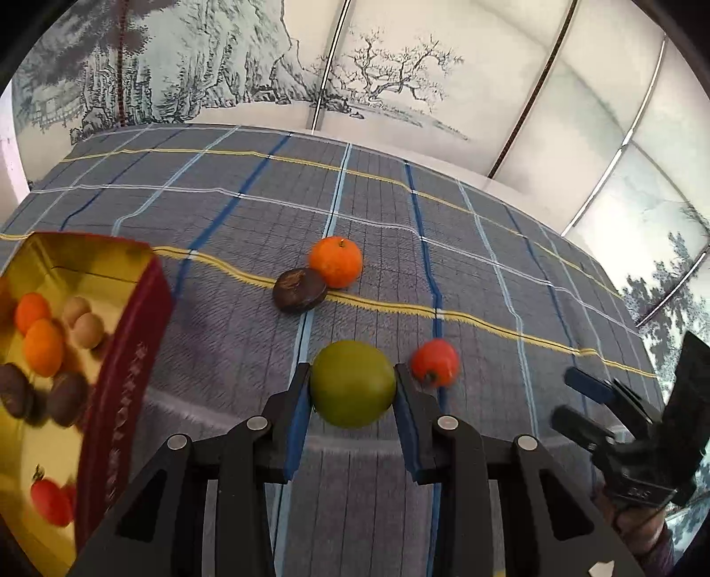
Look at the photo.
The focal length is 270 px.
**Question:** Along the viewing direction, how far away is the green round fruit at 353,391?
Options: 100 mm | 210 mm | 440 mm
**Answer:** 100 mm

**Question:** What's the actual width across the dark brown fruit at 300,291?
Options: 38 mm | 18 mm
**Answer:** 38 mm

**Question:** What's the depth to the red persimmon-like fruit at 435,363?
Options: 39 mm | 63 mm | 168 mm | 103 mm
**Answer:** 168 mm

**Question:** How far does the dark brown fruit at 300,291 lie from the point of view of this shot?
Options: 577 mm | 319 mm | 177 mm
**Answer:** 177 mm

